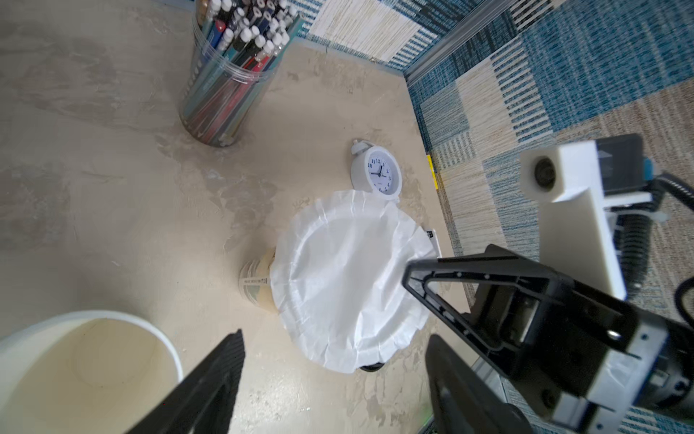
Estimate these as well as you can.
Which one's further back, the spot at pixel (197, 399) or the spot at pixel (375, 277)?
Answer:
the spot at pixel (375, 277)
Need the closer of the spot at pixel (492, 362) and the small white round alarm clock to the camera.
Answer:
the spot at pixel (492, 362)
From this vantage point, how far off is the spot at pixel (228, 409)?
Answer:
8.4 cm
